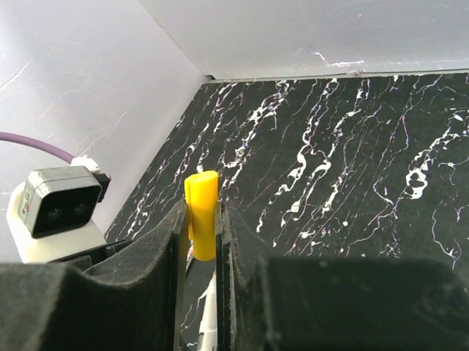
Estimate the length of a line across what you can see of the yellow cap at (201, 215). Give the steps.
Actual size ≈ 4.0 cm
Endpoints: (201, 173), (201, 260)
Size in the image = 260 − 173 = 87 px
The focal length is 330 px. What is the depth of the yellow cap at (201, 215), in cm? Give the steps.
Depth = focal length × actual size ÷ size in the image = 330 × 4.0 ÷ 87 = 15.2 cm
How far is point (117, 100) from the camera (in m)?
0.750
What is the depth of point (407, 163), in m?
0.423
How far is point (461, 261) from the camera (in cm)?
33.3
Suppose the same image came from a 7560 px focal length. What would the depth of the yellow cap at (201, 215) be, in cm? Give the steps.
Depth = focal length × actual size ÷ size in the image = 7560 × 4.0 ÷ 87 = 347.6 cm
